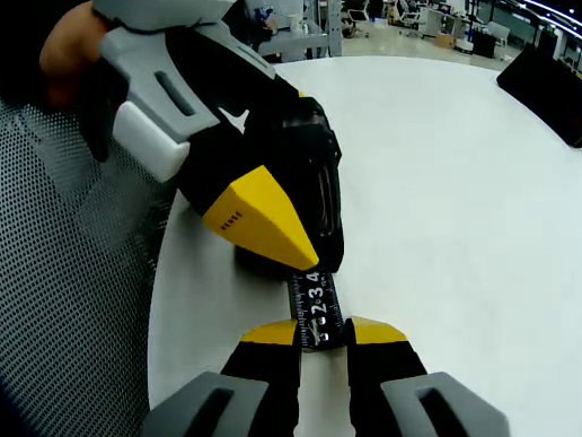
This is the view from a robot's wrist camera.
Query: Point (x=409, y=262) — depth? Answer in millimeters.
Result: 137 mm.
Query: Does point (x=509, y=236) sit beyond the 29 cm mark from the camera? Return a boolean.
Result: False
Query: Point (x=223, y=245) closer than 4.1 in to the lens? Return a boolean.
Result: False
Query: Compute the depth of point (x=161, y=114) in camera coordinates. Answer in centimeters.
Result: 7.2 cm.
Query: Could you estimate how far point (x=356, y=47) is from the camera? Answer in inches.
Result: 95.9 in.
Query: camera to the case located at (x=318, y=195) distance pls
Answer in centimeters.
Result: 10.3 cm.
